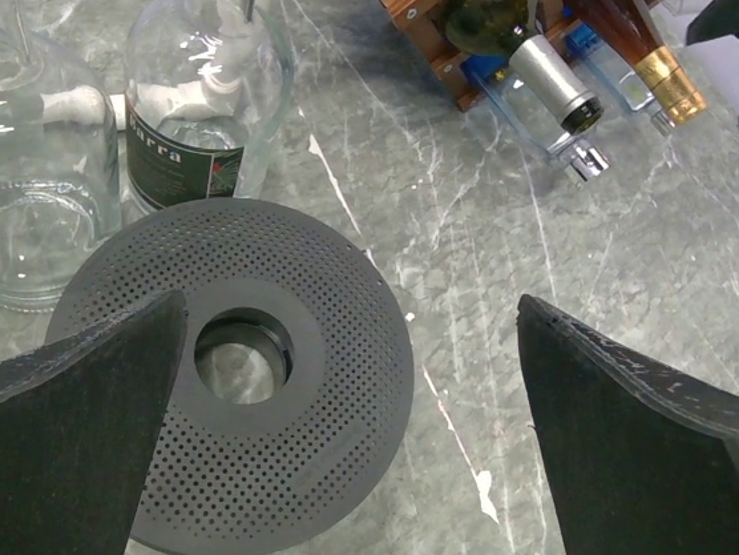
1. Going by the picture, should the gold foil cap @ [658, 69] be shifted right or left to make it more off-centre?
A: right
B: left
A: right
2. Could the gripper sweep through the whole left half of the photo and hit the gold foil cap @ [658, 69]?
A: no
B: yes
A: no
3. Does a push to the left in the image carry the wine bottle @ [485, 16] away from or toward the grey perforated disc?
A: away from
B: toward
B: toward
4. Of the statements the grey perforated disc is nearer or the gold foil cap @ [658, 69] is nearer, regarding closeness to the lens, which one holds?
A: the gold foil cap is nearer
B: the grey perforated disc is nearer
B: the grey perforated disc is nearer
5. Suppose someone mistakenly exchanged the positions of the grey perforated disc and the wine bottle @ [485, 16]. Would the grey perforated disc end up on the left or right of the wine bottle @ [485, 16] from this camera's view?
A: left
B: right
B: right
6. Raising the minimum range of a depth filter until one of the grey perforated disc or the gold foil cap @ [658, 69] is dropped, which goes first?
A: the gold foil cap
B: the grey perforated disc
B: the grey perforated disc
